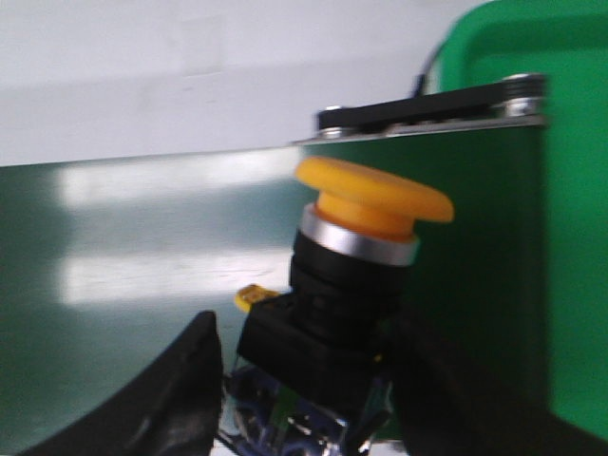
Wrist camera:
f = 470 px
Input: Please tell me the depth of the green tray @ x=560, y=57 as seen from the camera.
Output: 301 millimetres
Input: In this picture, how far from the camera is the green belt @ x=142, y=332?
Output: 238 millimetres
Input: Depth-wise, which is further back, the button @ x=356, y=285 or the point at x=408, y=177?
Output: the point at x=408, y=177
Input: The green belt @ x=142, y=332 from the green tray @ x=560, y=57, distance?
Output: 300 millimetres
